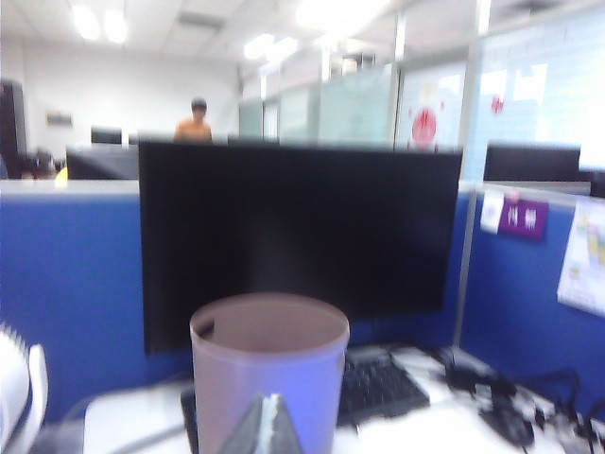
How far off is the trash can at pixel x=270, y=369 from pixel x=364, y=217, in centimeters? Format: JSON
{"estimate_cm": 42.4}
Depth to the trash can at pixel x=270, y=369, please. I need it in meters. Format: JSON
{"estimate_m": 0.459}
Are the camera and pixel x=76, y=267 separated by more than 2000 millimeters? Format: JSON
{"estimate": false}
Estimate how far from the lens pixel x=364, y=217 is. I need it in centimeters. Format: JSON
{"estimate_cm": 81.9}
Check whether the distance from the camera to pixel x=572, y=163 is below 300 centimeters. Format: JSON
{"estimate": true}
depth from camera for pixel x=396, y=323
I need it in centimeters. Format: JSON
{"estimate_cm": 110.8}
